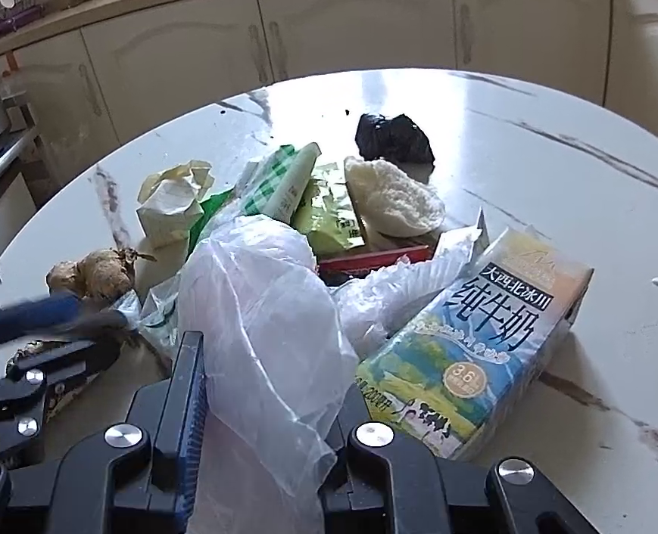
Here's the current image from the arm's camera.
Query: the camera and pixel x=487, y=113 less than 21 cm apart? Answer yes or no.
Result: No
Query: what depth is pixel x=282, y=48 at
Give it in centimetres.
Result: Close to 97.0 cm.
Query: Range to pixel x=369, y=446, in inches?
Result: Depth: 3.3 in.
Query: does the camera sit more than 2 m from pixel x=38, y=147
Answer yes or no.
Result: No
